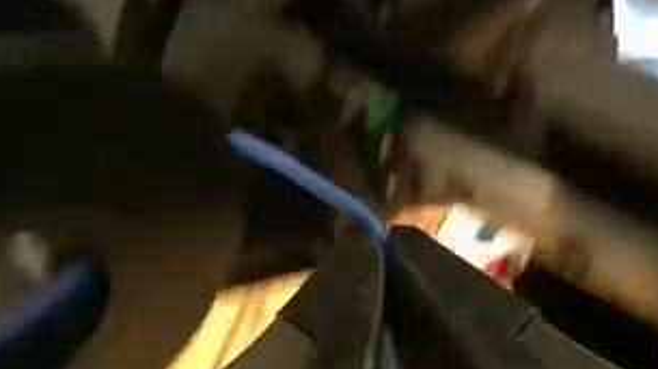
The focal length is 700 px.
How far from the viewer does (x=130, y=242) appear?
0.380ft

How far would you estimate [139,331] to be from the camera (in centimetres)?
12.6

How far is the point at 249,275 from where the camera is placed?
5.44 inches

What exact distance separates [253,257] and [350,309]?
62 millimetres

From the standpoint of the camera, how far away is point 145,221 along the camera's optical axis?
0.378 ft

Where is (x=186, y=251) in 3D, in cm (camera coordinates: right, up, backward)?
(-2.5, -1.2, -12.4)

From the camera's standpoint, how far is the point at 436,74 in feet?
0.383

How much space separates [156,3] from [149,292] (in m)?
0.055

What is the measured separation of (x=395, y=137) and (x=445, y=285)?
4.4 centimetres

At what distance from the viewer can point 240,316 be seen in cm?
49.5

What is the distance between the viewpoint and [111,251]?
11.5 cm

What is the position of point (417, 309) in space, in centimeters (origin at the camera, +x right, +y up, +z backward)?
(1.0, -1.4, -8.3)

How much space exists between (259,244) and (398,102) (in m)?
0.039

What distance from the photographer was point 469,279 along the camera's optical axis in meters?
0.085

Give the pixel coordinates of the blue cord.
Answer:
(300,182)
